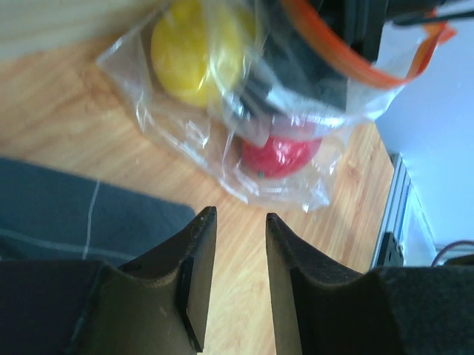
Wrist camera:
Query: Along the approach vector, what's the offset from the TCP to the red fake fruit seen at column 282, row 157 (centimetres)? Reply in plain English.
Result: Approx. 7.1 cm.
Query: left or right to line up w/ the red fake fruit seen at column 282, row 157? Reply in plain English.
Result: Right, that's it.
